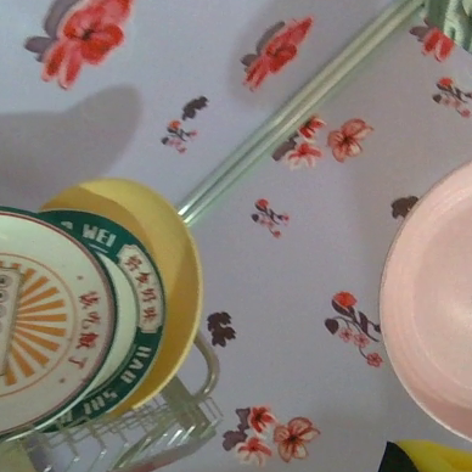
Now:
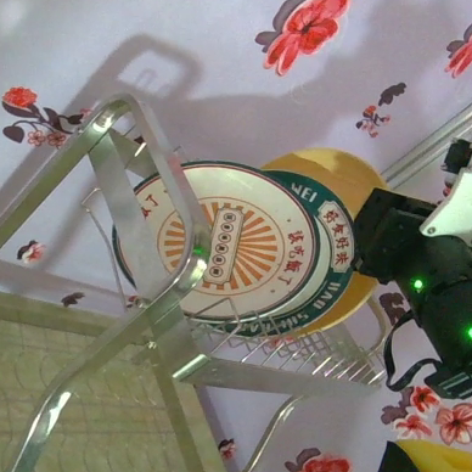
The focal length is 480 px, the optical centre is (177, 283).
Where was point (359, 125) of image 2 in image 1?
[165, 141]
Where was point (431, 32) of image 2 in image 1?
[224, 44]
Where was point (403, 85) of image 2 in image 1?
[204, 99]
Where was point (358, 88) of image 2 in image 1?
[157, 102]
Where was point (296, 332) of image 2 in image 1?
[107, 416]
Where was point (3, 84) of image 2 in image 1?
out of view
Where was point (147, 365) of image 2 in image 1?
out of view
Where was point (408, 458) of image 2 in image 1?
on the gripper
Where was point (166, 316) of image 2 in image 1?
out of view
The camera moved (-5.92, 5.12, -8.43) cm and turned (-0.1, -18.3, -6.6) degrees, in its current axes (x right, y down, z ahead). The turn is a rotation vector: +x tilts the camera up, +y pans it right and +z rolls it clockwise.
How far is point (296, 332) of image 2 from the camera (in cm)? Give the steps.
In image 1: (107, 416)
Lens distortion: small
Without the rotation = (107, 416) rotated by (0.1, 18.3, 6.6) degrees = (246, 415)
Parallax in y = 415 - 332 = 83 px
Pixels from centre = 415 - 283 = 132 px
Depth = (focal length × move down - pixels from centre × move ahead) / parallax = (480 × 5.12 - 132 × (-8.43)) / 83 = (2457.6 - (-1112.76)) / 83 = 3570.36 / 83 = 43.0 cm
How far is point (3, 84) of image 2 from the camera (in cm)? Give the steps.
In image 1: out of view, so can't triangulate
Depth by eye ≈ 48.0 cm
